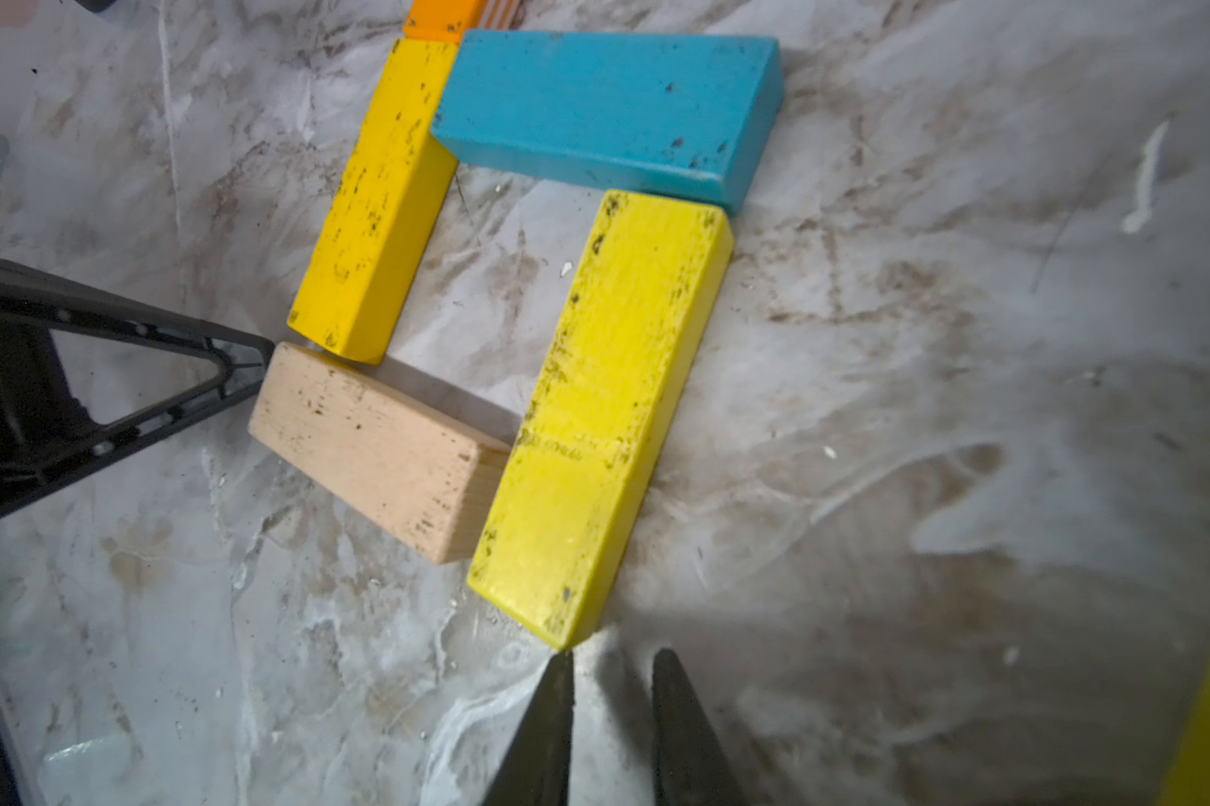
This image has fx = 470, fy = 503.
the deep-yellow plank at (372, 202) width across (m): 0.03
the lime-yellow plank at (607, 409)–the deep-yellow plank at (372, 202) distance (m): 0.10
distance from the teal plank at (607, 109) to the pale wood plank at (376, 447) (m): 0.10
